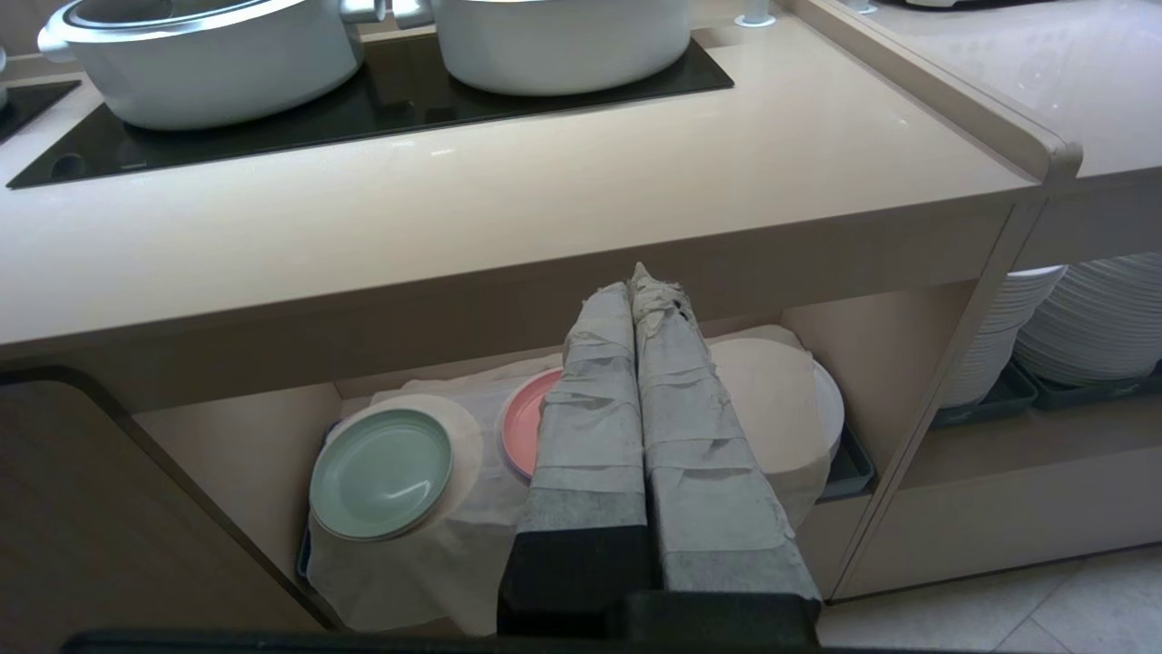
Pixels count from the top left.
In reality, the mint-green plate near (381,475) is one hundred eighty-nine millimetres wide.
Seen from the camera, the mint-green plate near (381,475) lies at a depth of seven hundred eighty-seven millimetres.
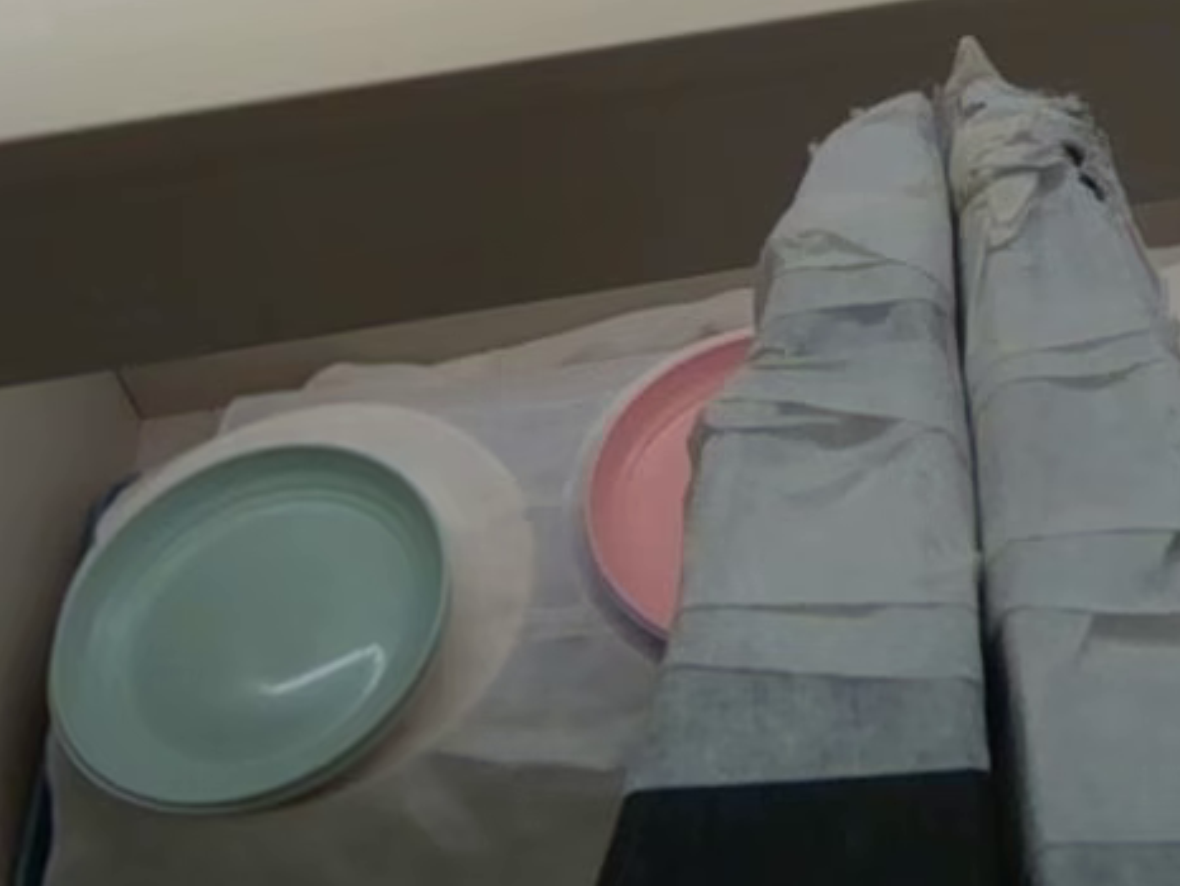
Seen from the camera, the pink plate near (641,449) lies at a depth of eight hundred thirty-nine millimetres.
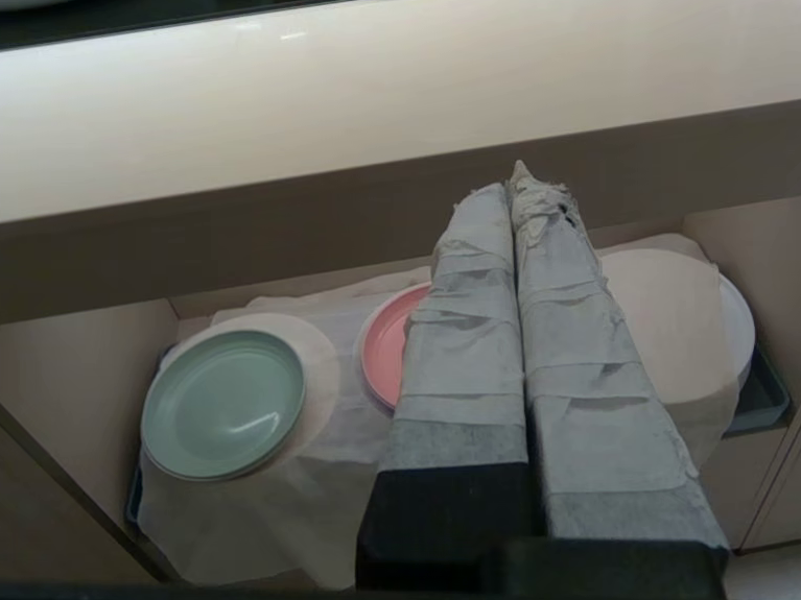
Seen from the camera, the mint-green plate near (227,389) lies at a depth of eight hundred four millimetres.
